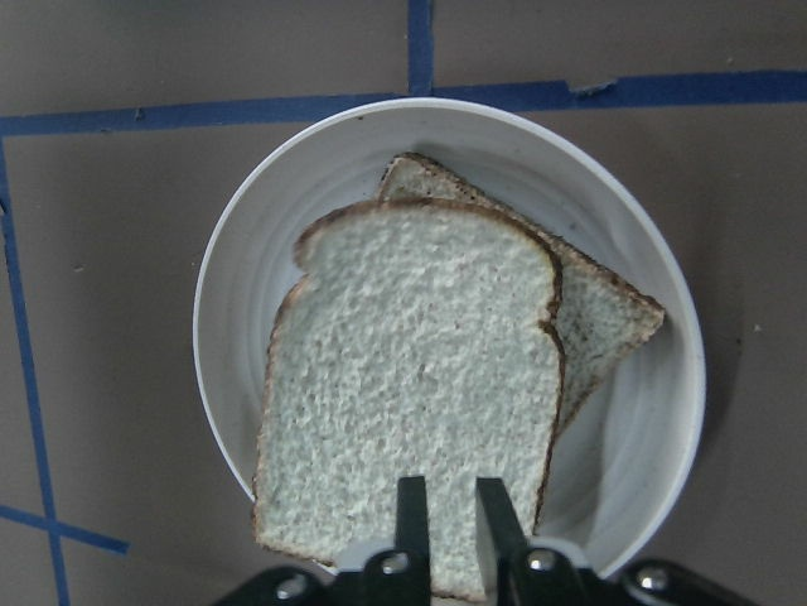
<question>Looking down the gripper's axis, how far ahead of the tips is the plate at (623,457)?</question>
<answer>About 0.049 m</answer>
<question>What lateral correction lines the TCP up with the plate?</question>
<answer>Right 0.066 m</answer>
